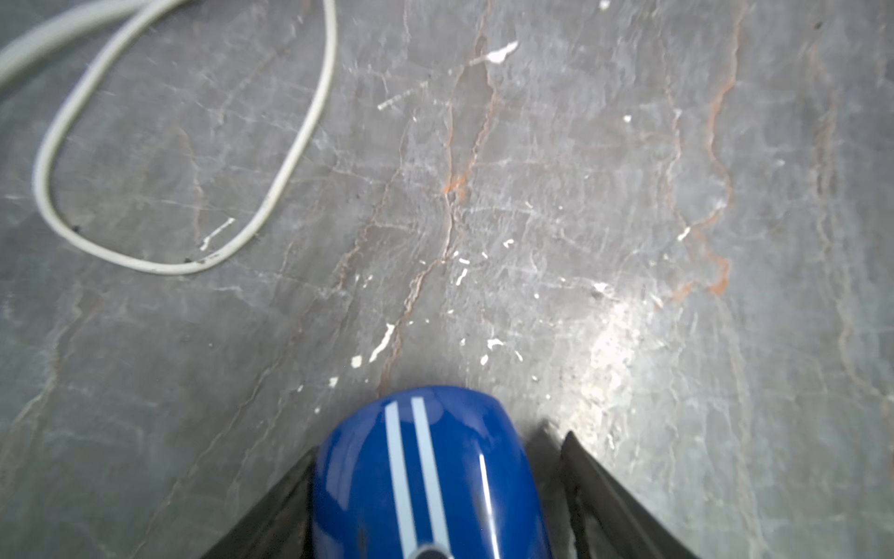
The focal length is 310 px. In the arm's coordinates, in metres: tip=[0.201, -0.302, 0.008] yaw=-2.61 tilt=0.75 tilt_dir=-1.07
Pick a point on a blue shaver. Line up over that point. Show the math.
Blue shaver: at (425, 484)
Spot straight below the gripper: (444, 459)
Gap right in the image ≈ -0.005 m
Gap up in the image ≈ 0.001 m
Image right, in the arm's axes = (cos(yaw), sin(yaw)) = (cos(-2.61), sin(-2.61)) = (-0.862, -0.507)
Image up, in the arm's axes = (-sin(yaw), cos(yaw)) = (0.507, -0.862)
Move = gap right · image right + gap up · image up = -0.005 · (-0.862, -0.507) + 0.001 · (0.507, -0.862) = (0.005, 0.002) m
New position = tip + move = (0.201, -0.302) + (0.005, 0.002) = (0.206, -0.300) m
Distance to move = √(0.005² + 0.002²) = 0.005 m
Lined up before moving (within 0.02 m)? 0.005 < 0.02, so yes
